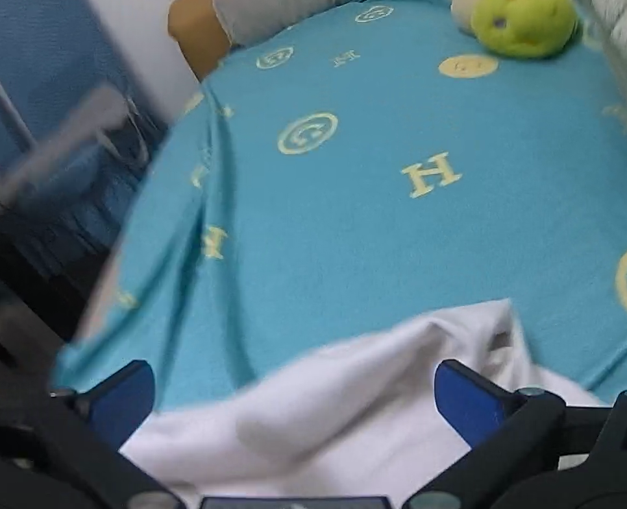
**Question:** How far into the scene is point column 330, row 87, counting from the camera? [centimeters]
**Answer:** 60.8

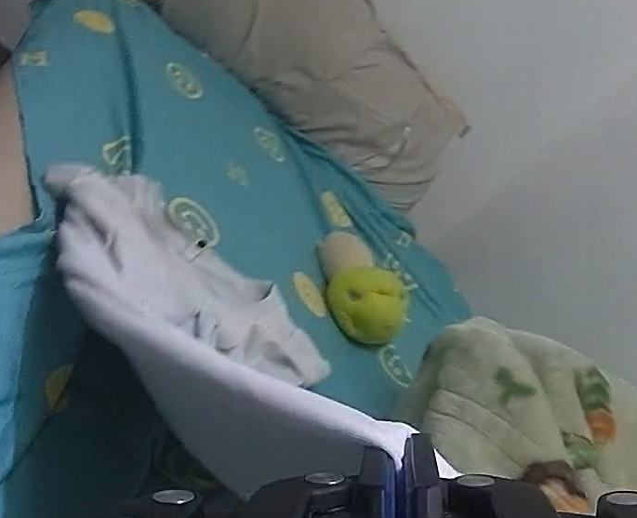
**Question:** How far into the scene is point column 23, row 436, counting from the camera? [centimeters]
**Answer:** 43.5

